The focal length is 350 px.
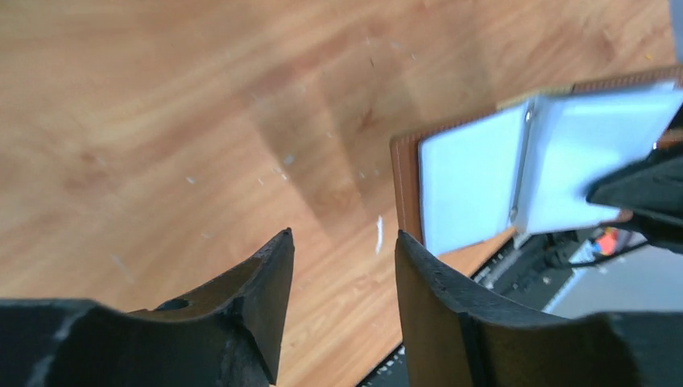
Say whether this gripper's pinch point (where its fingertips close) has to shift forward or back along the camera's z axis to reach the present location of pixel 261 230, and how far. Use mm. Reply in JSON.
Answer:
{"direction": "forward", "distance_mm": 112}

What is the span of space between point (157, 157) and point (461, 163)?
0.614 ft

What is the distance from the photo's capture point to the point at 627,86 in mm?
171

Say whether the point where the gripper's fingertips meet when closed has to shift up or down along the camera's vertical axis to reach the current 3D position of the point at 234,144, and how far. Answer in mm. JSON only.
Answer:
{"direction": "up", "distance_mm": 54}

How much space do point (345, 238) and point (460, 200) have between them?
12.3 centimetres

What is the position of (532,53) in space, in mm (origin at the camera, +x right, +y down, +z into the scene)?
(197, -153, 369)

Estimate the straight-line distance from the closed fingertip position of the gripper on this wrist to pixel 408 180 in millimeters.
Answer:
56

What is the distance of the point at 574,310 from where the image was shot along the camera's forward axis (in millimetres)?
477

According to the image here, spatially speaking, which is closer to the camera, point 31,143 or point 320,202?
point 31,143

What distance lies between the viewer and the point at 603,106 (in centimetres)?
17.0

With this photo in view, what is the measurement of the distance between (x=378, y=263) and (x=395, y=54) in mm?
182

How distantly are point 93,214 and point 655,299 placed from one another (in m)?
0.80

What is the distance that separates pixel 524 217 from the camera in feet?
0.72

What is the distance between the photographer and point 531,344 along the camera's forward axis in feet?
0.15

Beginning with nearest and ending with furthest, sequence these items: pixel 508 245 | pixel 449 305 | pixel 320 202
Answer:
1. pixel 449 305
2. pixel 320 202
3. pixel 508 245

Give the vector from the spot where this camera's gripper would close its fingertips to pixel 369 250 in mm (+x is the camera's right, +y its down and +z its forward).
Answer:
(20, 30, 160)

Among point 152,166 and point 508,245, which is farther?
point 508,245

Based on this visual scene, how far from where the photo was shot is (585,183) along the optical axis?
8.06 inches

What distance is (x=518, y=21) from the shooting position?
35.2 centimetres

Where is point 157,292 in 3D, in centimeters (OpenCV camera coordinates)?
(-13.0, 6.5, 23.5)

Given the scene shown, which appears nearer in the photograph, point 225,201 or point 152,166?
point 152,166

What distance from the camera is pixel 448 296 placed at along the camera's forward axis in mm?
82

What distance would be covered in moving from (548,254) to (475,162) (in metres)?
0.32

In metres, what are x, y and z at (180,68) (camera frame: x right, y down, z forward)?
(-0.107, -0.083, 0.222)

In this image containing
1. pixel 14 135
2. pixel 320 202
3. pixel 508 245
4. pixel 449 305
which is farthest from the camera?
pixel 508 245

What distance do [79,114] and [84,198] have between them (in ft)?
0.16

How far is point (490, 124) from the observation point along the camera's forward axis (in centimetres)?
17.3
